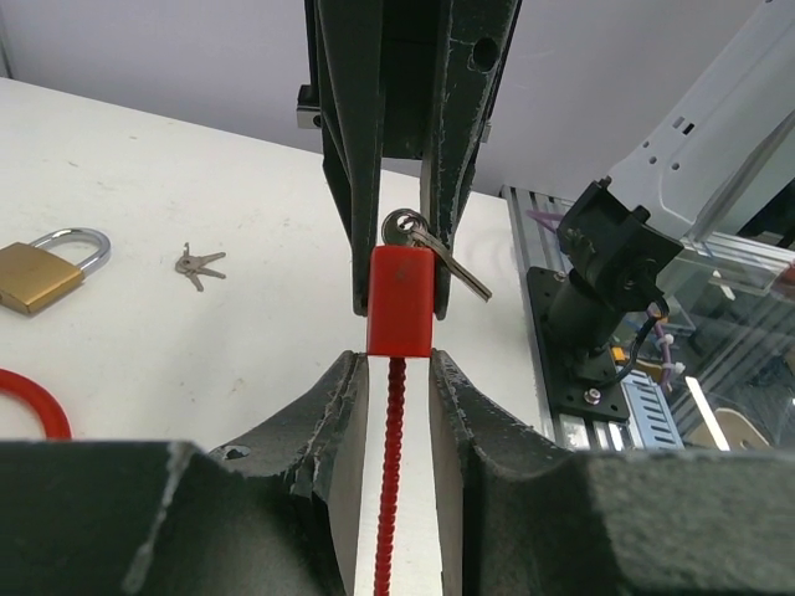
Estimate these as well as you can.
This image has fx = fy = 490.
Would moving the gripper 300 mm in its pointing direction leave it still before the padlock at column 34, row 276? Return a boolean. False
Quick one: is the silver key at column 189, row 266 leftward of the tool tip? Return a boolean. True
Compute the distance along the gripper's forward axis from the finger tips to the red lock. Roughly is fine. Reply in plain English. Along the tool axis, the red lock sits beyond the tool tip by 10 mm.
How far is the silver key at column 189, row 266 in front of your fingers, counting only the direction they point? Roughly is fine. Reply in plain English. Measured along the approach axis, the fingertips are short of the silver key at column 189, row 266 by 219 mm.
